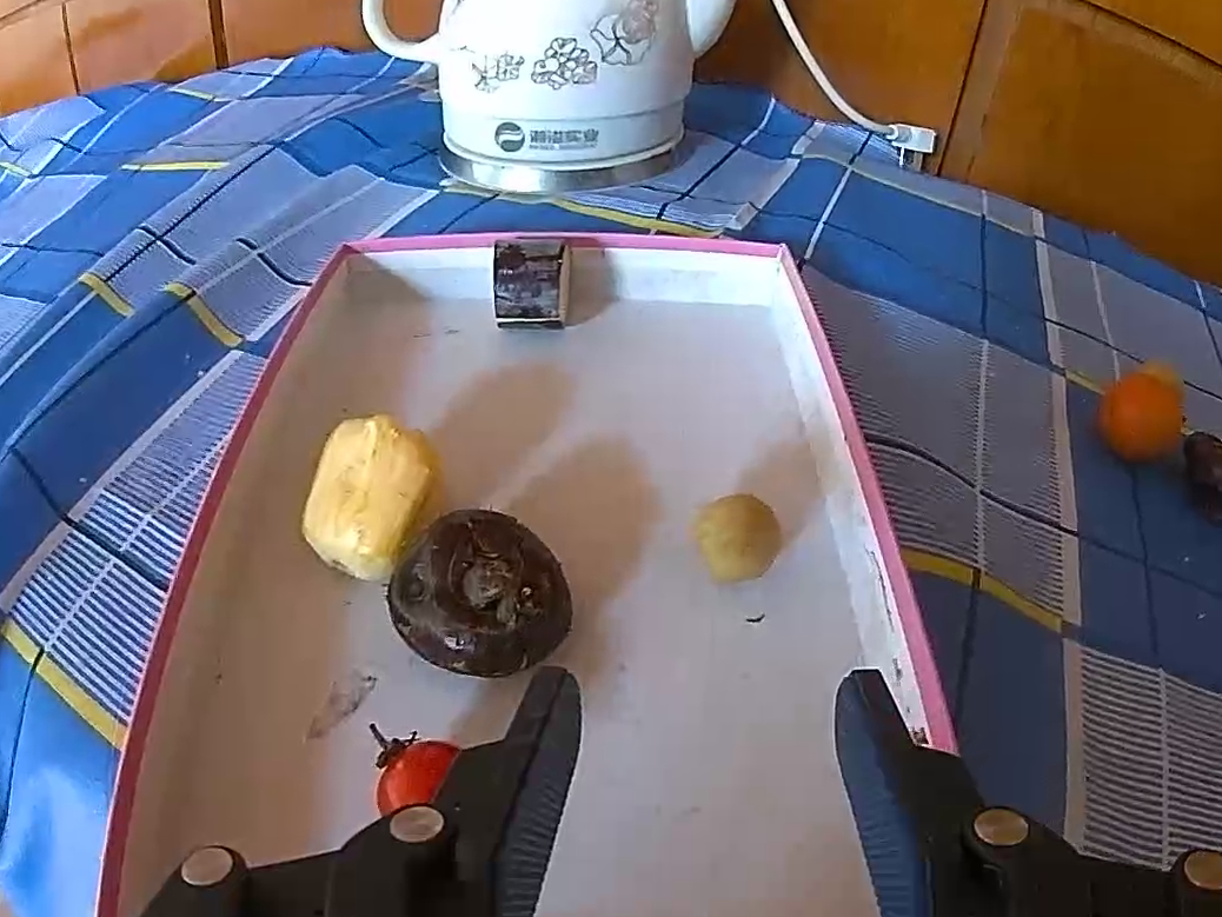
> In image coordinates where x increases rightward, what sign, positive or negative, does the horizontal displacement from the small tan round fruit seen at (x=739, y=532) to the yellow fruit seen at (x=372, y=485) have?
negative
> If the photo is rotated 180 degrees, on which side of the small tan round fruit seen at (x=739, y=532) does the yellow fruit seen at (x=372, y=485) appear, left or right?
right
